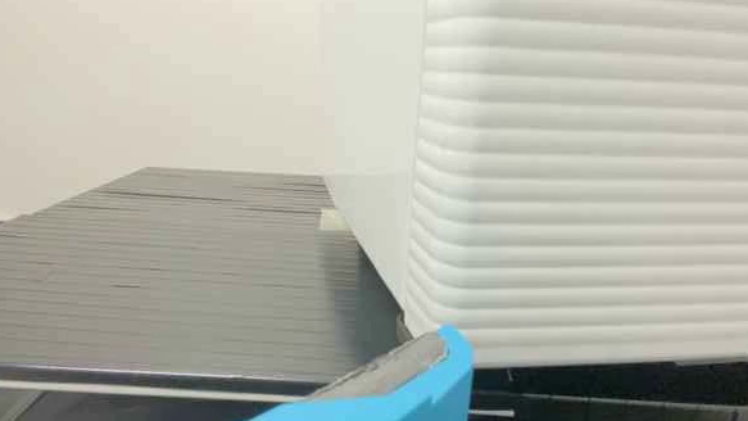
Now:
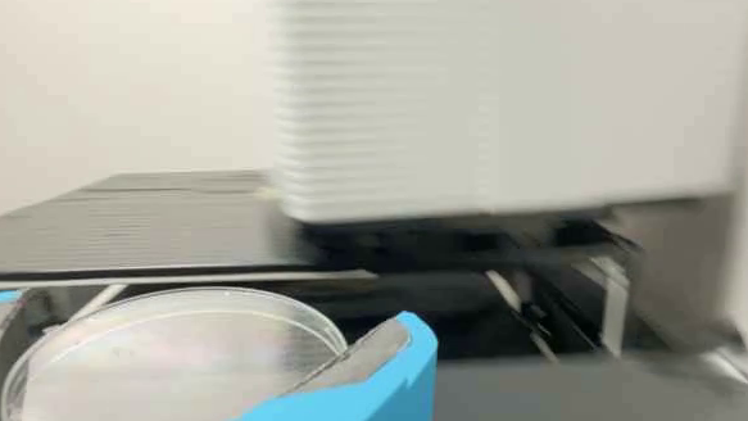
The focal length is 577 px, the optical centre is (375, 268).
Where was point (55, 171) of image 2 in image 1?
[76, 158]
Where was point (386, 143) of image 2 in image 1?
[615, 243]
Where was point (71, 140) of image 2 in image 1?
[95, 124]
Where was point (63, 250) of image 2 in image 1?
[58, 314]
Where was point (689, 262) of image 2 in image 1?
out of view
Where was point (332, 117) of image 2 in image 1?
[530, 195]
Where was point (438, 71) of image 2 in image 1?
[733, 124]
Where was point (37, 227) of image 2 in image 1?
[34, 259]
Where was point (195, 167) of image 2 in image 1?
[236, 166]
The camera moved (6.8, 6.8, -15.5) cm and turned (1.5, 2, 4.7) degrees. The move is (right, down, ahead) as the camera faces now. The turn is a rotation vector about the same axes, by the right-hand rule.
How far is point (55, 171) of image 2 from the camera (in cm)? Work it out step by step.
Same point in image 1: (76, 158)
Lens distortion: small
With the camera's turn undone = (76, 158) rotated by (-1.5, -2, -4.7) degrees = (44, 198)
Parallax in y = 198 - 171 = 27 px
Pixels from centre = 198 - 268 = -70 px
Depth = (focal length · move down - pixels from centre · move ahead) / parallax = (577 · 6.8 - (-70) · (-15.5)) / 27 = (3923.6 - 1085) / 27 = 2838.6 / 27 = 105.1 cm
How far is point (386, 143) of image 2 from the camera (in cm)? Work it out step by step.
Same point in image 1: (615, 243)
Lens distortion: small
With the camera's turn undone = (615, 243) rotated by (-1.5, -2, -4.7) degrees = (589, 240)
Parallax in x = 589 - 386 = 203 px
Pixels from centre = 589 - 375 = 214 px
Depth = (focal length · move right - pixels from centre · move ahead) / parallax = (577 · 6.8 - 214 · (-15.5)) / 203 = (3923.6 - (-3317)) / 203 = 7240.6 / 203 = 35.7 cm
